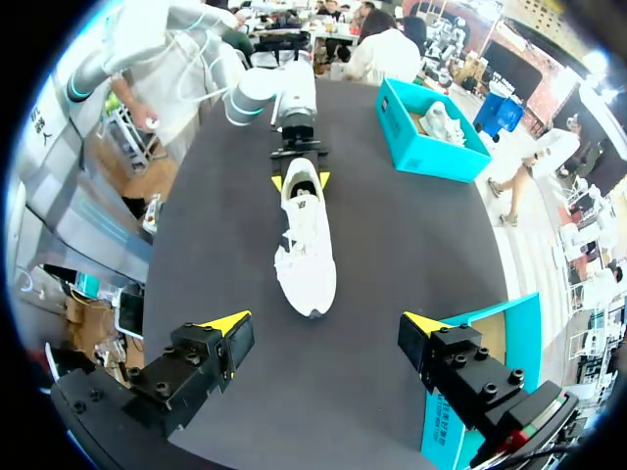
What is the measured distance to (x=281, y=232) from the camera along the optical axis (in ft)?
1.421

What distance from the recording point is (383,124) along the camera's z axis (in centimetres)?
60.3

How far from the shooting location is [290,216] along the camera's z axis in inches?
14.35

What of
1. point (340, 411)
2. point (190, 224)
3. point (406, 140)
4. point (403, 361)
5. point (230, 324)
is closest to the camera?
point (230, 324)

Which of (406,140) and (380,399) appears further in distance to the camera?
(406,140)

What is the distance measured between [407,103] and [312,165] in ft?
1.938

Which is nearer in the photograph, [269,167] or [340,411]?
[340,411]

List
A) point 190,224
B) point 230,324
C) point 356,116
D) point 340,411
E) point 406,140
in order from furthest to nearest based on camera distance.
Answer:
point 356,116
point 406,140
point 190,224
point 340,411
point 230,324

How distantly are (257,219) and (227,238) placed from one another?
7.8 centimetres

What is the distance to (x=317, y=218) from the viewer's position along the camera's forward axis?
0.368m

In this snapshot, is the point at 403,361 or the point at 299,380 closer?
the point at 299,380

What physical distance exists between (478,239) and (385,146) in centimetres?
40.0

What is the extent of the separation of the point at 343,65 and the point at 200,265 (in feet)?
7.967

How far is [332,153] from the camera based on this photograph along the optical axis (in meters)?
0.538

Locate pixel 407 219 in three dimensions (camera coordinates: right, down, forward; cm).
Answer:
(19.5, -5.1, 47.9)

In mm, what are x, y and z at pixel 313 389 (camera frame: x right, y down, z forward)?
(-25, 282, 318)

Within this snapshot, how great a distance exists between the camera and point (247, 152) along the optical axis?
0.515 metres

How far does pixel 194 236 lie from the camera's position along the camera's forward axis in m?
0.408

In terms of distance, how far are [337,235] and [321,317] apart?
0.176 metres

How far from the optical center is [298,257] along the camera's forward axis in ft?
1.143

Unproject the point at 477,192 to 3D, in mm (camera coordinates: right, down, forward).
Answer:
(520, -168, 563)

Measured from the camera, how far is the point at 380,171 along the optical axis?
1.736 ft

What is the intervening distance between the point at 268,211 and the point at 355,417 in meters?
0.486
